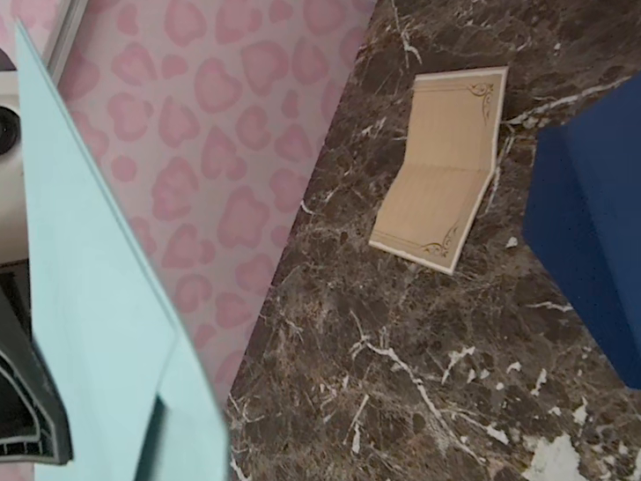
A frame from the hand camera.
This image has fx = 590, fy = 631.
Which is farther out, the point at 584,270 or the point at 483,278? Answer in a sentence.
That's the point at 483,278.
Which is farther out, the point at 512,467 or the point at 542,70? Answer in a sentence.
That's the point at 542,70.
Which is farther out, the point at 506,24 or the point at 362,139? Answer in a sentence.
That's the point at 362,139.
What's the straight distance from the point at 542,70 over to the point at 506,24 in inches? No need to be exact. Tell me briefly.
Looks like 3 in.
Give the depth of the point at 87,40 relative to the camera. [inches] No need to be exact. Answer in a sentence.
Its depth is about 29 in.
